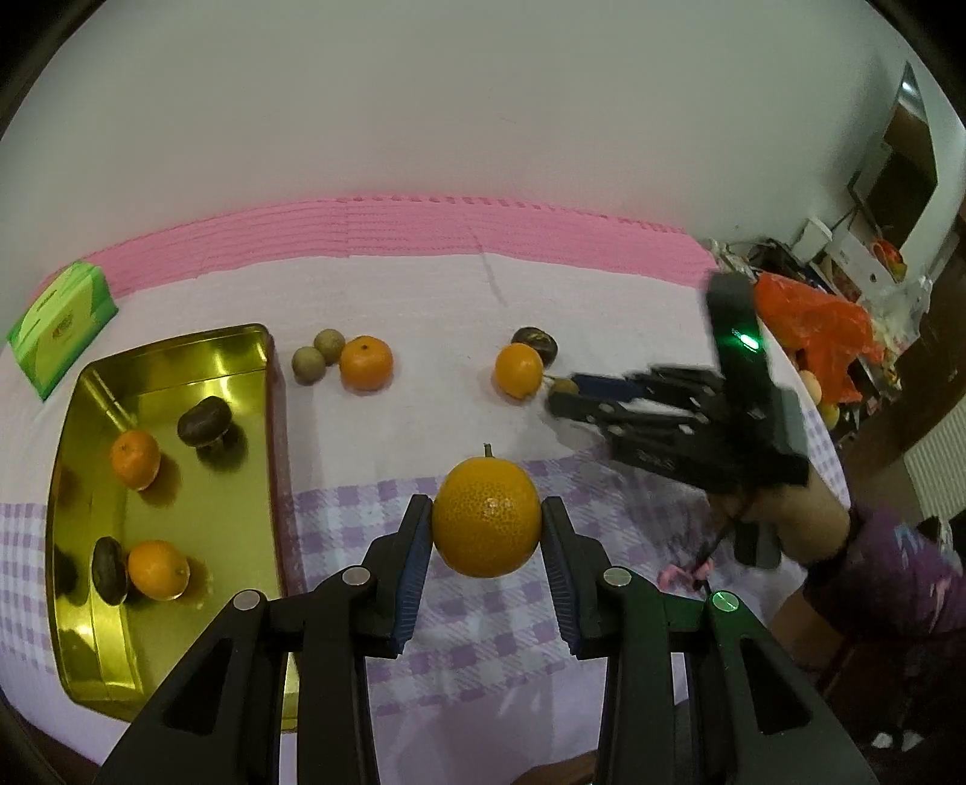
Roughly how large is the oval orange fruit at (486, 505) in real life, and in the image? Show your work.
Physical span ≈ 3.7 cm
Opposite edges: (486, 456), (486, 577)
Span in the image = 577 − 456 = 121 px
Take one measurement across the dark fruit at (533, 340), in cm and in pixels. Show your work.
Physical span ≈ 4.1 cm
Opposite edges: (518, 329), (555, 357)
Span in the image = √((555 − 518)² + (357 − 329)²) = 46 px
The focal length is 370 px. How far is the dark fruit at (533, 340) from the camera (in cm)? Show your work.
Distance from the camera = focal length × physical span / span in the image = 370 × 4.1 / 46 = 33.0 cm
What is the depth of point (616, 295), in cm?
43.9
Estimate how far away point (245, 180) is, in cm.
36.3
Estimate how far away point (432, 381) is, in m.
0.30
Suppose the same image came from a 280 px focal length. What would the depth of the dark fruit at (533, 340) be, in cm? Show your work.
Distance from the camera = focal length × physical span / span in the image = 280 × 4.1 / 46 = 25.0 cm
